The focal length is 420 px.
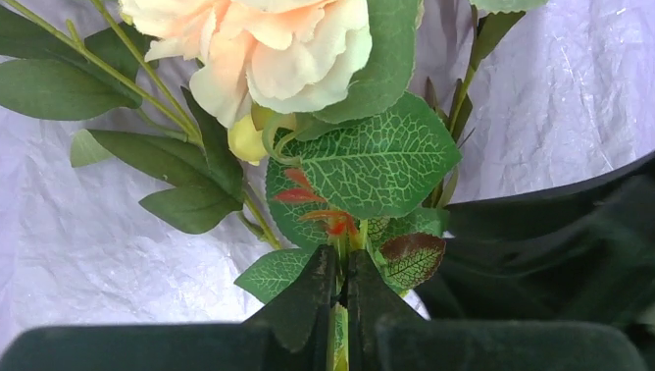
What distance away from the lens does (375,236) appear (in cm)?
13.6

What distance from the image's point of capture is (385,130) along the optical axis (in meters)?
0.106

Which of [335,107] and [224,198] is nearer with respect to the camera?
[335,107]

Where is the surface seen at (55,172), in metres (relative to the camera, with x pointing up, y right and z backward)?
(0.005, -0.109, -0.173)

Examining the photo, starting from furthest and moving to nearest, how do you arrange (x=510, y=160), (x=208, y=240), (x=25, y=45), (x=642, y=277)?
(x=510, y=160) > (x=208, y=240) > (x=25, y=45) > (x=642, y=277)

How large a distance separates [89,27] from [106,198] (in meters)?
0.067

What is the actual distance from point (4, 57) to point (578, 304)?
20.3 centimetres

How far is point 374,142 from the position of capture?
106 millimetres

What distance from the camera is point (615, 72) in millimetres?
217

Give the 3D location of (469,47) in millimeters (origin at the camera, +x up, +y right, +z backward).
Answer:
(66, 68, -203)

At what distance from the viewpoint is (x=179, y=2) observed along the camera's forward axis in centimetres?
9.2

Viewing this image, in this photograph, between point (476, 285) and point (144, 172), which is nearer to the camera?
point (476, 285)

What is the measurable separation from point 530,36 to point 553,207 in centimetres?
10.0

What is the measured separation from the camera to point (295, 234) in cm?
13.3

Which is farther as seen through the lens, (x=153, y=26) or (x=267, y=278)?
(x=267, y=278)

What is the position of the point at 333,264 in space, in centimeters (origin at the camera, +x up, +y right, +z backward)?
(-2.3, 0.2, -12.2)

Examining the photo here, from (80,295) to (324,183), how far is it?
137mm

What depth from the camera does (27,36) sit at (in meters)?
0.160

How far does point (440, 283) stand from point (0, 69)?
0.583ft

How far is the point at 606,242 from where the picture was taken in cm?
9.0

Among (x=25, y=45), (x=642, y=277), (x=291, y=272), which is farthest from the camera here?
(x=25, y=45)

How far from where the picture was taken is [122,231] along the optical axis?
0.184 metres

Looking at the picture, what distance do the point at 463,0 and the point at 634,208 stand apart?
139 mm
